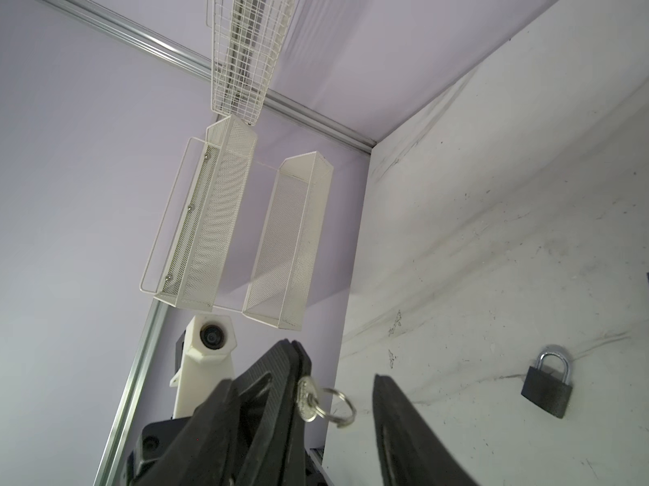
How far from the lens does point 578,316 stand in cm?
27.3

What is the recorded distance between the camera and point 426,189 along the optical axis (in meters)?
0.504

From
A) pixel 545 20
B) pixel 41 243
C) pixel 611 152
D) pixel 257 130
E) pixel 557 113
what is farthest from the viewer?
pixel 257 130

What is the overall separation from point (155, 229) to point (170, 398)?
1.017ft

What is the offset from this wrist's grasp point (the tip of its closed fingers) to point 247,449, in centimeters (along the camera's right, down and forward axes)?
(-3.2, 5.4, 4.8)

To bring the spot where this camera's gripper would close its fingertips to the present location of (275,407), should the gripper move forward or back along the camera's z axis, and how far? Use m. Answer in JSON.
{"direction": "forward", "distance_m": 0.027}

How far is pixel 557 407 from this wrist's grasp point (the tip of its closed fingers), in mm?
283

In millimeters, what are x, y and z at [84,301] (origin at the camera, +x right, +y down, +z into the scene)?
(-441, 101, 469)

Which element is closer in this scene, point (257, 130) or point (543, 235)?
point (543, 235)

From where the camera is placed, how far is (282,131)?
26.95 inches

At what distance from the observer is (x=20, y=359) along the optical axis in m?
0.426

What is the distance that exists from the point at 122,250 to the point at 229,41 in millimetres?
420

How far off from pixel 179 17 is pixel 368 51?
0.381 m

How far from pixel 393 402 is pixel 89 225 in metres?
0.622

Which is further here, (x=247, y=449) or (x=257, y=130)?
(x=257, y=130)

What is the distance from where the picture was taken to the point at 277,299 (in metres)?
0.591

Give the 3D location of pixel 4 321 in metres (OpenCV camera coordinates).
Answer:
(-0.542, 0.125, 0.422)

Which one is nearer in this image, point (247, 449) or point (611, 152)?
point (247, 449)

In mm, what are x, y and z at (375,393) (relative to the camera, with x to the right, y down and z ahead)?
(17, 48, 98)

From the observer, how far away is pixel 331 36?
19.80 inches

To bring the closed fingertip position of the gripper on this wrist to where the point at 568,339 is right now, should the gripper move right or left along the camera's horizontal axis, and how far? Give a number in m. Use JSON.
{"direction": "right", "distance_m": 0.233}

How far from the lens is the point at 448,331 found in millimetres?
390

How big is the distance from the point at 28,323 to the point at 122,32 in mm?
562

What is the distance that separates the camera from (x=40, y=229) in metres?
0.454

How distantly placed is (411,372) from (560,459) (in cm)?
18.6

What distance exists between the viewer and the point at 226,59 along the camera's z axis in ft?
1.675

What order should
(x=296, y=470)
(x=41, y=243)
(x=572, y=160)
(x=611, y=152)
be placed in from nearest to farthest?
(x=296, y=470) → (x=611, y=152) → (x=572, y=160) → (x=41, y=243)
